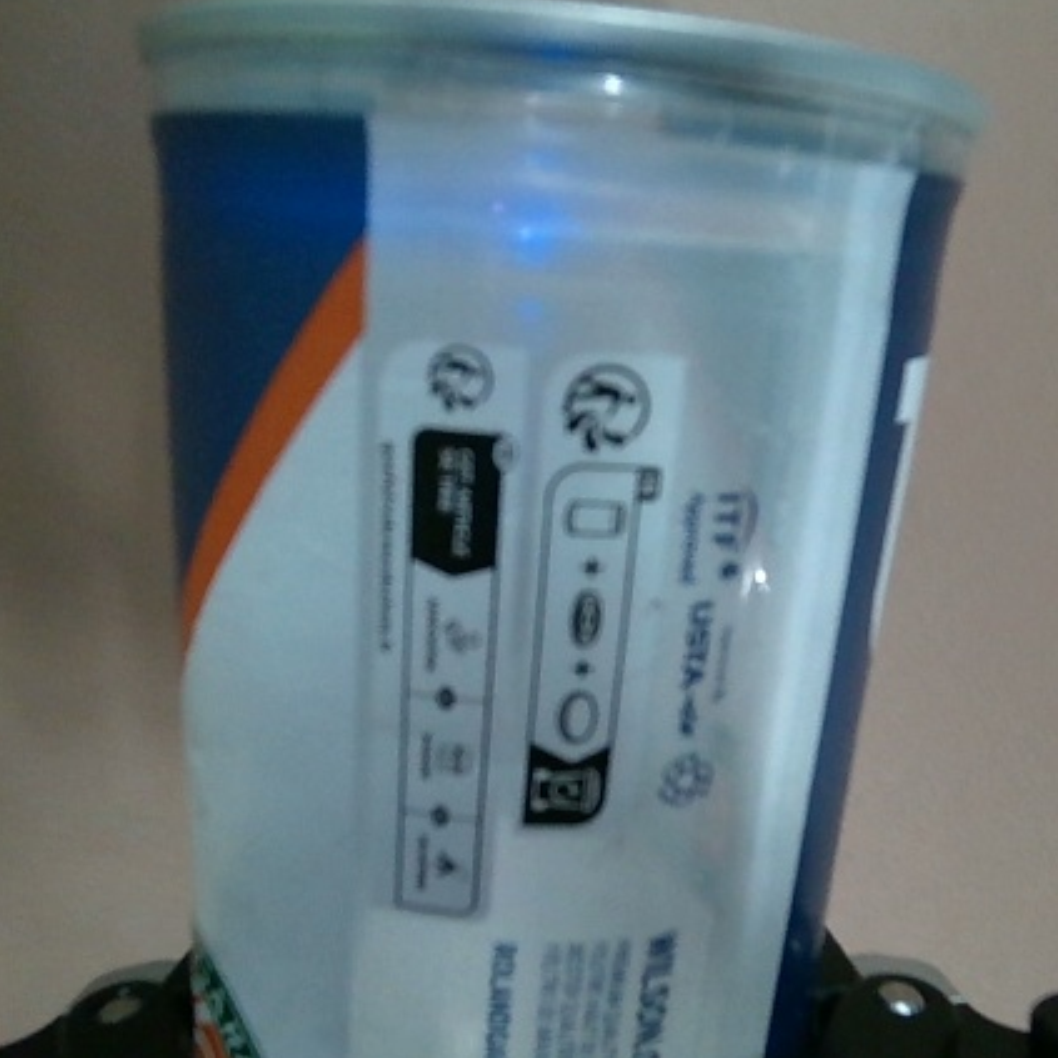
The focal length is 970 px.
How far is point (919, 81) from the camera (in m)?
0.101
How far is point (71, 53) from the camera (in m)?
0.157
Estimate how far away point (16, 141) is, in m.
0.159
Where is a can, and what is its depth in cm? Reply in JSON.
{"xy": [551, 288], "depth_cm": 7.1}
